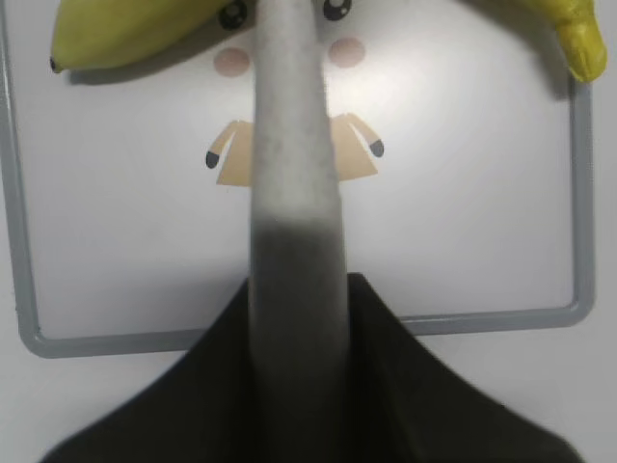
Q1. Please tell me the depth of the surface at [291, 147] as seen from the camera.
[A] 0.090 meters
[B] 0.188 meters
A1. [A] 0.090 meters

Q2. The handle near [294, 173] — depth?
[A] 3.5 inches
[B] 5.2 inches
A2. [A] 3.5 inches

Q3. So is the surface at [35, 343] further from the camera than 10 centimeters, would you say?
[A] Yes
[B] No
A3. [A] Yes

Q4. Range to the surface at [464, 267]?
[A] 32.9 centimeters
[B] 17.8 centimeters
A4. [B] 17.8 centimeters

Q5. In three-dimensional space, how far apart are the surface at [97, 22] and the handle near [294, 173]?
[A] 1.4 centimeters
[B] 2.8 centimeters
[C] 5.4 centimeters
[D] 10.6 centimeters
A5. [D] 10.6 centimeters

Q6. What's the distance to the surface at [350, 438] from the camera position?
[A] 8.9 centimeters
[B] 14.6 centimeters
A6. [A] 8.9 centimeters

